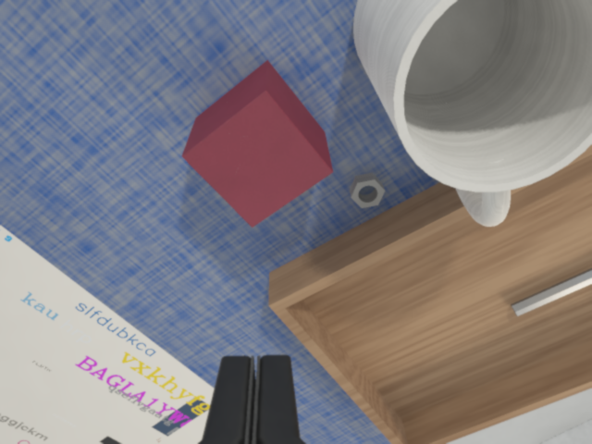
how much distance between gripper fingers and the cube
(in mm)
The gap is 105 mm.
Please state the horizontal and vertical adjustment that aligns the gripper's axis with the mug. (in mm)
Just 98 mm right and 41 mm up.
For the fingertips, which is closer: the driver bit or the nut?
Closest is the nut.
How far are the pincers' tips from the tray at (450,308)? (in mm)
I estimate 216 mm.
